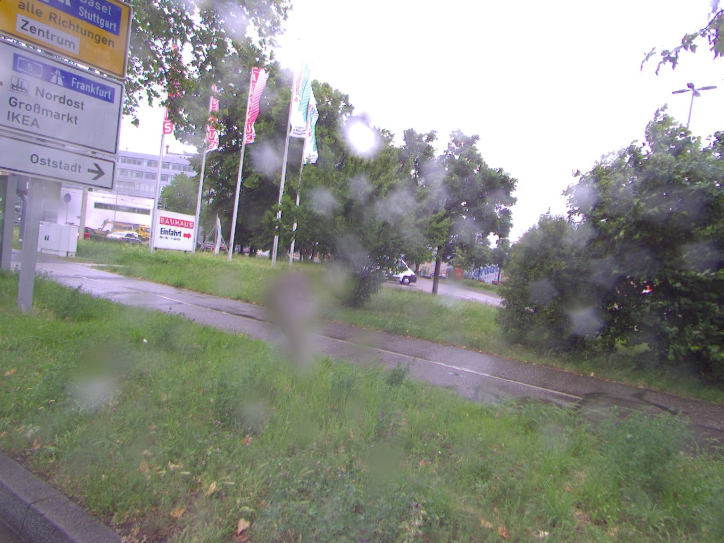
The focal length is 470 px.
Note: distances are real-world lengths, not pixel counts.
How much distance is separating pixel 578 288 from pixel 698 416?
3280 mm

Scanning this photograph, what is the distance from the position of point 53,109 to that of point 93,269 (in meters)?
11.5

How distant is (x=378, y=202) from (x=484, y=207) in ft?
23.6

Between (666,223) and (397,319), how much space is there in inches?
253

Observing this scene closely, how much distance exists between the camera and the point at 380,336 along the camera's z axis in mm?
9845

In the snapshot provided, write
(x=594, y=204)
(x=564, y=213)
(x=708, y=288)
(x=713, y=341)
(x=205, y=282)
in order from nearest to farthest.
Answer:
(x=713, y=341) < (x=708, y=288) < (x=594, y=204) < (x=564, y=213) < (x=205, y=282)

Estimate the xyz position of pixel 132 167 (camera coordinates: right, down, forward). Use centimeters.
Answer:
(-375, -164, 791)

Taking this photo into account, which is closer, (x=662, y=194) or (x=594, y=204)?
(x=662, y=194)

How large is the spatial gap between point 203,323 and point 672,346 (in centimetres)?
864

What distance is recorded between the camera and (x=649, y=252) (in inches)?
346

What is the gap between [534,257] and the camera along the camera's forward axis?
9.65m

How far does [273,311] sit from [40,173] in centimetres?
595

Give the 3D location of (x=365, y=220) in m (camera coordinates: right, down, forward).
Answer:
(0.13, -1.45, 13.85)

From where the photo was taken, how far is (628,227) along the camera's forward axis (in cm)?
824

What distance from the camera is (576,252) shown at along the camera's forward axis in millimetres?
8886

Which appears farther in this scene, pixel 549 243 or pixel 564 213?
pixel 564 213

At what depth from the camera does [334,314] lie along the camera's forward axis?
11.5m

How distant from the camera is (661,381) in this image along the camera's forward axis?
777 centimetres

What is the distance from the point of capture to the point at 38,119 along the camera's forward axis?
23.1 ft

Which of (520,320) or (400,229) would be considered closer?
(520,320)

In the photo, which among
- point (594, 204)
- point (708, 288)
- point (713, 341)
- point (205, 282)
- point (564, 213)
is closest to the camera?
point (713, 341)

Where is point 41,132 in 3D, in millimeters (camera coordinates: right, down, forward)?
(-4631, -1928, 7080)

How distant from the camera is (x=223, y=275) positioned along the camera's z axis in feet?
56.5
